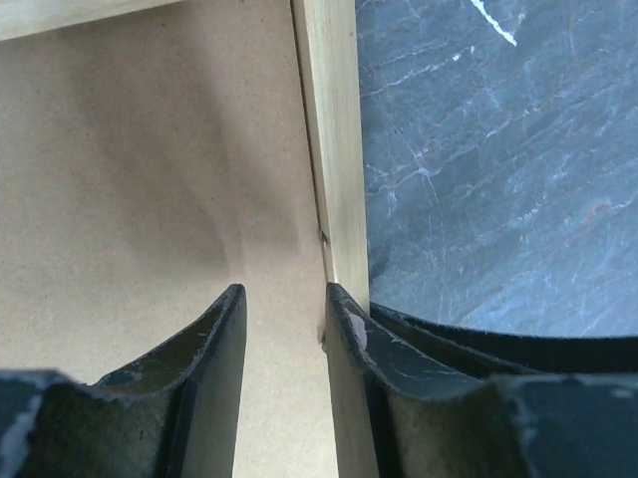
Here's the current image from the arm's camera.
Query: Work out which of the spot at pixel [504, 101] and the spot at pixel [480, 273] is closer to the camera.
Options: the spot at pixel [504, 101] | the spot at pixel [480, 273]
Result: the spot at pixel [504, 101]
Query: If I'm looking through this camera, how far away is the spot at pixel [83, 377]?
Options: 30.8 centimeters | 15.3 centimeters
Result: 15.3 centimeters
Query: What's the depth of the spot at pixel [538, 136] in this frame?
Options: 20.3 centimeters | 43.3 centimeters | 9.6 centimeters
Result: 20.3 centimeters
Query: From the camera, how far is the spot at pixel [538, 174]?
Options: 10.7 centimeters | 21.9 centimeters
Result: 21.9 centimeters
